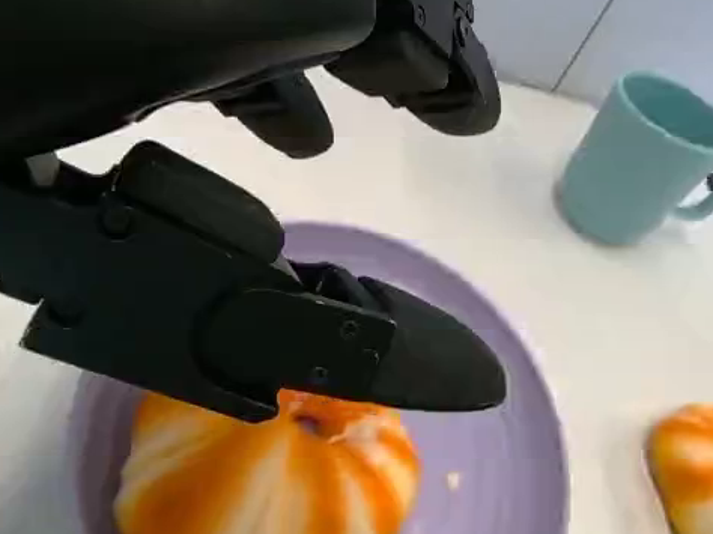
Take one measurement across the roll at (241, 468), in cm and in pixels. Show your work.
Real size ~ 10.8 cm
Edge pixels: (124, 468), (418, 468)
Apparent size = 418 - 124 = 294 px
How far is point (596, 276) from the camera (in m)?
0.387
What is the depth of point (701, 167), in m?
0.348
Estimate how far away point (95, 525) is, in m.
0.191
